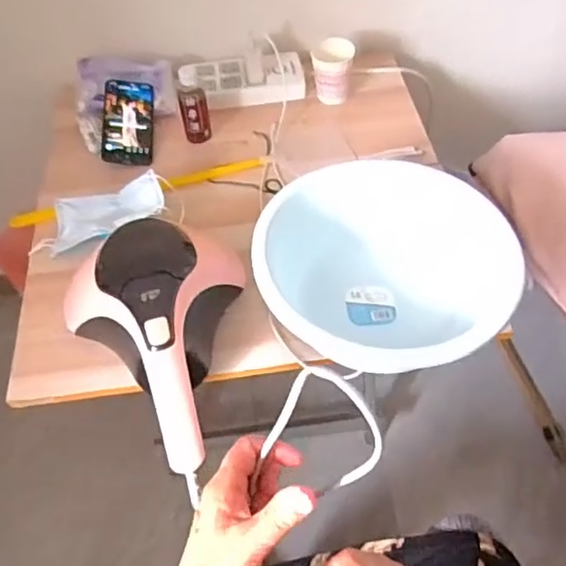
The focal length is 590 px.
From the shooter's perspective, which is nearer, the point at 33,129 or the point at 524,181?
the point at 524,181

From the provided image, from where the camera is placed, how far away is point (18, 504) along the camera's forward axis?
1.208 metres

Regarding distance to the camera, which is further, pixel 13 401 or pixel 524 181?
pixel 524 181

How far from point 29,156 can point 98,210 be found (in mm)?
677

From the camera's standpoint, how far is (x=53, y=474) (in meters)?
1.228

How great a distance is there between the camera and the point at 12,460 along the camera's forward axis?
1260mm

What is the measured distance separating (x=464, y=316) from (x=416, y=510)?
645 mm

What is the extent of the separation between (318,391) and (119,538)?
1.559 feet

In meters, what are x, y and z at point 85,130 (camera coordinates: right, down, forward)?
(-0.315, -0.243, 0.948)

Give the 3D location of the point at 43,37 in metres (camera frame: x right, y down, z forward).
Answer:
(-0.545, -0.558, 1.350)

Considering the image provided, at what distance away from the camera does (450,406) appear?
49.92 inches

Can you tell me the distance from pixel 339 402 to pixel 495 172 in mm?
542

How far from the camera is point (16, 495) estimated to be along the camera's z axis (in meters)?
1.220

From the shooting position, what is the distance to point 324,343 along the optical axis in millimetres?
638

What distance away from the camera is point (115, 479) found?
1.185m

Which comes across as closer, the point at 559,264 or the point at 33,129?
the point at 559,264

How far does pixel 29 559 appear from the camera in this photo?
3.730 feet

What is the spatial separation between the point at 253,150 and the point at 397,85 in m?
0.290

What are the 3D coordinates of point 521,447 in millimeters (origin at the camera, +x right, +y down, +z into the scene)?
(493, 341, 1229)

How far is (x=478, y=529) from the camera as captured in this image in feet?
2.138

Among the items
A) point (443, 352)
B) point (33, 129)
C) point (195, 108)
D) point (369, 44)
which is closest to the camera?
point (443, 352)

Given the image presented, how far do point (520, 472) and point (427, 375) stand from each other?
264 millimetres

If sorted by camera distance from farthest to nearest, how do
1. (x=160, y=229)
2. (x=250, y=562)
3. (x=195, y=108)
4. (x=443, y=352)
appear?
(x=195, y=108)
(x=160, y=229)
(x=443, y=352)
(x=250, y=562)
